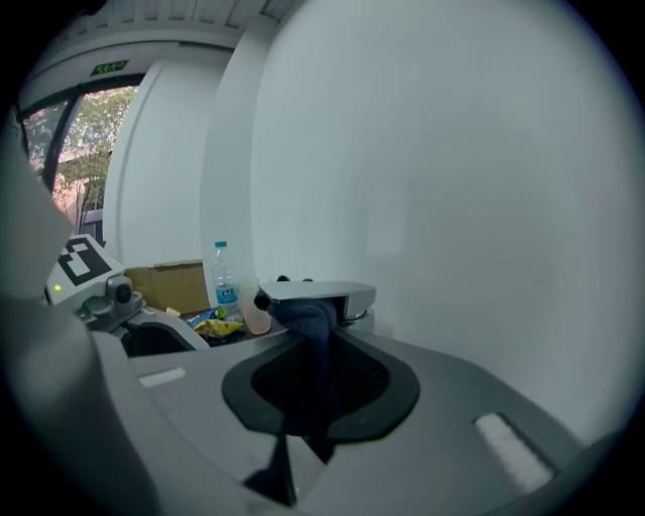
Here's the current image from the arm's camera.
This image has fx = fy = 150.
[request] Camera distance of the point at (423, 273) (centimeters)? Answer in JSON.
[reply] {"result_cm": 13.7}
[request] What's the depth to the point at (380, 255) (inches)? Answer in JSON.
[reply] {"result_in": 6.8}
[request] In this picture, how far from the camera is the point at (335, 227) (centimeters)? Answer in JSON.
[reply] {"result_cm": 22.6}
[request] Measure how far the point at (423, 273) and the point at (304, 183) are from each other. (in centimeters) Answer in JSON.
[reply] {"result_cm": 24.9}
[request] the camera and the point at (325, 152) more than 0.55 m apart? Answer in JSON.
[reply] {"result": false}
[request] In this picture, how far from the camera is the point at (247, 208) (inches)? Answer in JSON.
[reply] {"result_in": 21.8}
